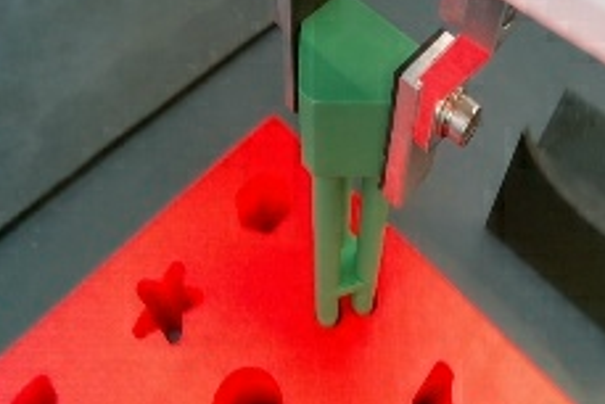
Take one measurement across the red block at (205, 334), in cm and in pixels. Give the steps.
Physical span ≈ 24.6 cm
Edges: (25, 334), (500, 334)
Span in the image = 500 − 25 = 475 px
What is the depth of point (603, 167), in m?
0.30
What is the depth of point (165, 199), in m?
0.32
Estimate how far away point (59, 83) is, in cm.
31.3
